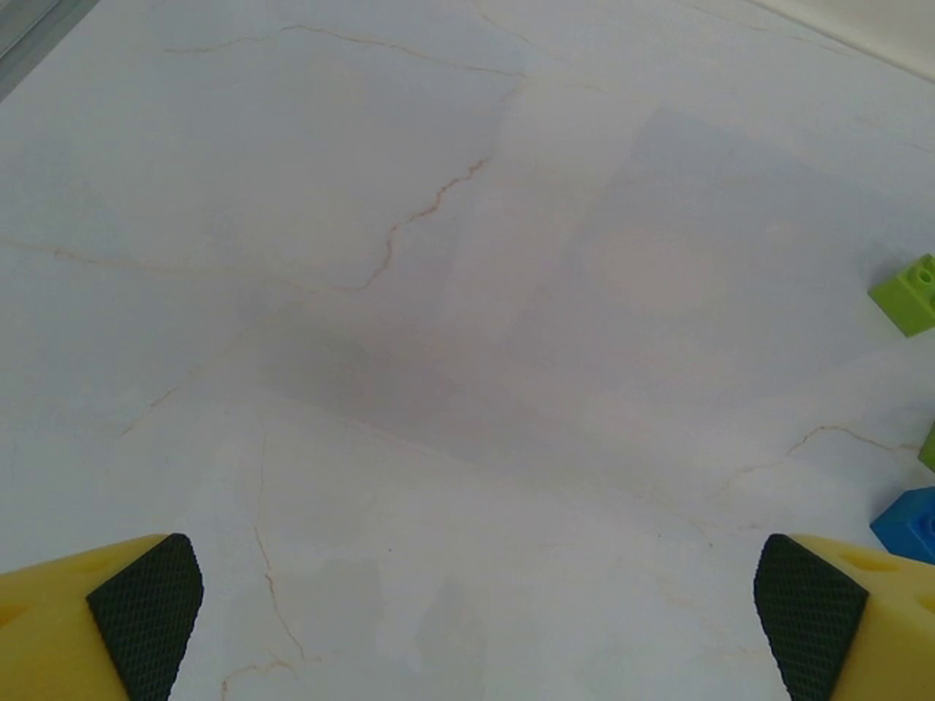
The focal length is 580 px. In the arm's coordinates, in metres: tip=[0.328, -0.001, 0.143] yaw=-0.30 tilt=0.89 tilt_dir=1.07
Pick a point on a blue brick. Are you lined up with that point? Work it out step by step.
Blue brick: pixel (903, 526)
Spot straight below the gripper: (396, 588)
Error right in the picture ≈ 0.214 m
Error up in the picture ≈ 0.022 m
Picture right, in the arm's axes = (cos(yaw), sin(yaw)) = (cos(-0.30), sin(-0.30)) = (0.955, -0.296)
Picture up, in the arm's axes = (-sin(yaw), cos(yaw)) = (0.296, 0.955)
Move = error right · picture right + error up · picture up = 0.214 · (0.955, -0.296) + 0.022 · (0.296, 0.955) = (0.211, -0.042) m
Goal = tip + move = (0.328, -0.001) + (0.211, -0.042) = (0.539, -0.043) m
Length of the move = √(0.211² + (-0.042)²) = 0.215 m
Lined up (within 0.02 m)? 0.215 ≥ 0.02, so no
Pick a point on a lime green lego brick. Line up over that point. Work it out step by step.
Lime green lego brick: pixel (907, 295)
Spot straight below the gripper: (396, 588)
Error right in the picture ≈ 0.255 m
Error up in the picture ≈ 0.136 m
Picture right, in the arm's axes = (cos(yaw), sin(yaw)) = (cos(-0.30), sin(-0.30)) = (0.955, -0.296)
Picture up, in the arm's axes = (-sin(yaw), cos(yaw)) = (0.296, 0.955)
Move = error right · picture right + error up · picture up = 0.255 · (0.955, -0.296) + 0.136 · (0.296, 0.955) = (0.284, 0.054) m
Goal = tip + move = (0.328, -0.001) + (0.284, 0.054) = (0.612, 0.053) m
Length of the move = √(0.284² + 0.054²) = 0.289 m
Lined up to begin with (within 0.02 m)? 0.289 ≥ 0.02, so no
